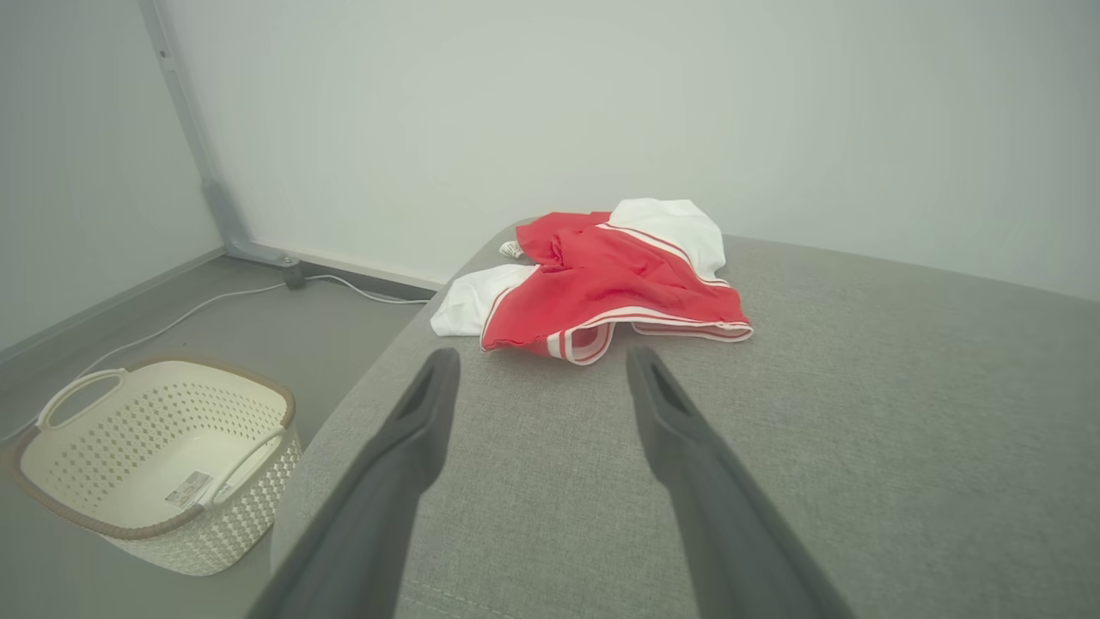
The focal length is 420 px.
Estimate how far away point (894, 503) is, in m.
0.228
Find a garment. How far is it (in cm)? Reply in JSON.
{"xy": [582, 297], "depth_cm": 29.4}
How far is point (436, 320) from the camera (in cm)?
34.4
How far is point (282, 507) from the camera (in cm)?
25.9
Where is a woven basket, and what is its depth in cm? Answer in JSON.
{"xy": [161, 469], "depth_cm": 62.3}
